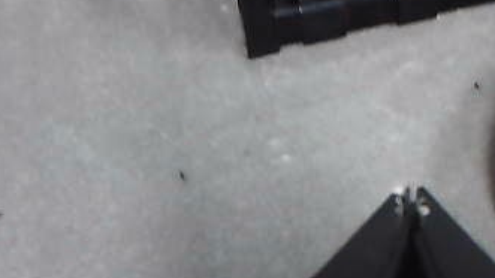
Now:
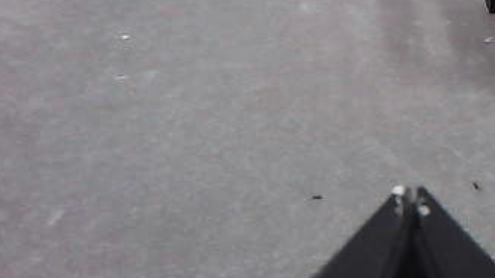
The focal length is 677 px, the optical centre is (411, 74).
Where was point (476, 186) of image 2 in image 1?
[181, 175]
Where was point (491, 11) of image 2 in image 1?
out of view
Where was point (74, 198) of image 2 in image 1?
out of view
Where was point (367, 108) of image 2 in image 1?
[59, 84]
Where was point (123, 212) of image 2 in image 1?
out of view
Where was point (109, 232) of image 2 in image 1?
out of view
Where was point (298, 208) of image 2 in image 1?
out of view
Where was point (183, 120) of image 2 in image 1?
out of view
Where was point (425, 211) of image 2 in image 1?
on the gripper
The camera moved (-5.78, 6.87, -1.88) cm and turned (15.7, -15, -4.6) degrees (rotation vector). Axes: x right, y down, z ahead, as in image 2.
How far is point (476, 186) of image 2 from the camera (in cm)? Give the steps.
Same point in image 1: (181, 175)
Lens distortion: small
With the camera's turn undone = (181, 175) rotated by (-15.7, 15, 4.6) degrees = (342, 354)
Shift in y = 354 - 186 = 168 px
Pixels from centre = 354 - 74 = 280 px
Depth = (focal length * move down - pixels from centre * move ahead) / shift = (677 * 6.87 - 280 * (-1.88)) / 168 = (4650.99 - (-526.4)) / 168 = 5177.39 / 168 = 30.8 cm
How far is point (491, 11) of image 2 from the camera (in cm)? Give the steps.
Same point in image 1: out of view, so can't triangulate
Depth ~ 44.8 cm
